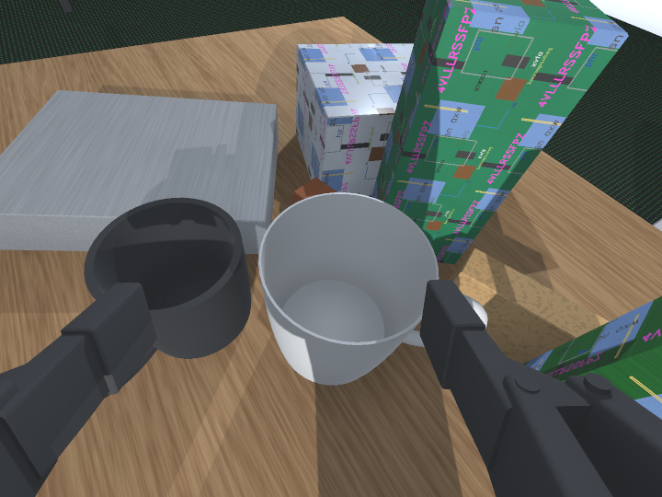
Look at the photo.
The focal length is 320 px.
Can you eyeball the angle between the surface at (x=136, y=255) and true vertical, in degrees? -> around 1 degree
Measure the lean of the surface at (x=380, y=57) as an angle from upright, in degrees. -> around 90 degrees
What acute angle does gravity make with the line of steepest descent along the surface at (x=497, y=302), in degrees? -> around 0 degrees
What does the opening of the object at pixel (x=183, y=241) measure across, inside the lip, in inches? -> around 2.8 in
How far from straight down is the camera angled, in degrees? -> around 36 degrees
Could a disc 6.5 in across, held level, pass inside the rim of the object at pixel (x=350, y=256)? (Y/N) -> N
